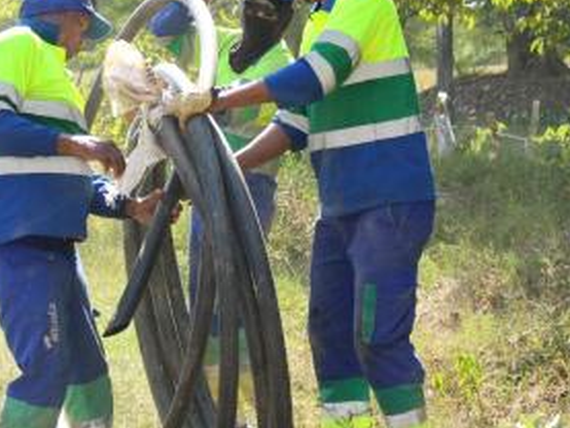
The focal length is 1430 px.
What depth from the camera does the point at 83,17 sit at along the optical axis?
18.7 feet

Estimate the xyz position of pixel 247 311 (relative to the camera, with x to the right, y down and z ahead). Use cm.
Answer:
(-12, 33, 486)

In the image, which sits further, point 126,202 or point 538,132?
point 538,132

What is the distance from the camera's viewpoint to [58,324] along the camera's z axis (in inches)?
217

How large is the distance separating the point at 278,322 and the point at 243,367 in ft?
5.07

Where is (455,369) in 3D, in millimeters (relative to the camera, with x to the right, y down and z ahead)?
(796, 724, 6661)

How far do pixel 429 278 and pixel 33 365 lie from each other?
13.8ft

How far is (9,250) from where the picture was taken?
5.51 meters

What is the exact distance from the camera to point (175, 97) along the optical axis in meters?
5.05

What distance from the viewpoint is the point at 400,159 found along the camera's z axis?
5.19 m

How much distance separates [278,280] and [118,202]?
3.84m

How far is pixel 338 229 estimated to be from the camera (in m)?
5.39

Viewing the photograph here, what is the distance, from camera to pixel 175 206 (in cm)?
542

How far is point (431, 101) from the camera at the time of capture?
3180 cm

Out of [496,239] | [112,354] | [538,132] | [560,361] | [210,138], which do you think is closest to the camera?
[210,138]

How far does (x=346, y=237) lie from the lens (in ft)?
17.6

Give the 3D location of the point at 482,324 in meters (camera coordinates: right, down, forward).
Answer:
(1.05, 0.59, 7.61)

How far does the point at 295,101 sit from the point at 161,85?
62cm

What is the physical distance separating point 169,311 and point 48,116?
3.83 ft

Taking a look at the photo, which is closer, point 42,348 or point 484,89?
point 42,348

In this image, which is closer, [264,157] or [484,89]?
[264,157]

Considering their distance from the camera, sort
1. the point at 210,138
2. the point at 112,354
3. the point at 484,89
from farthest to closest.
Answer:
the point at 484,89, the point at 112,354, the point at 210,138

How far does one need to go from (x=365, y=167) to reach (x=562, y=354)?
2.04 m
